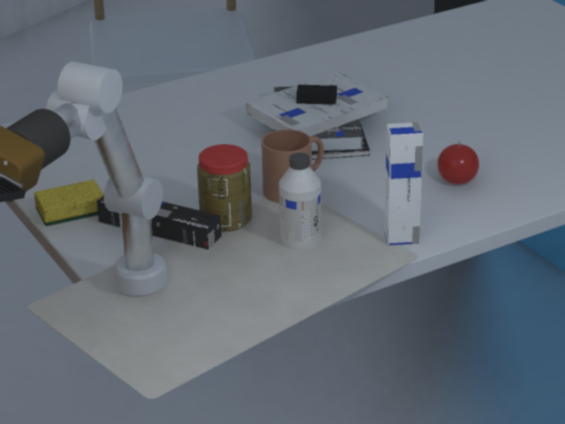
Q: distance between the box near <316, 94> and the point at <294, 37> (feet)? Around 8.8 ft.
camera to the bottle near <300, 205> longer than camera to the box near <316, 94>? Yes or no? No.
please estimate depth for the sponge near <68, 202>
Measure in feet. Somewhere near 7.1 ft.
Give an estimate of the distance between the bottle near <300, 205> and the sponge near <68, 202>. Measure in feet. My estimate is 1.2 ft.
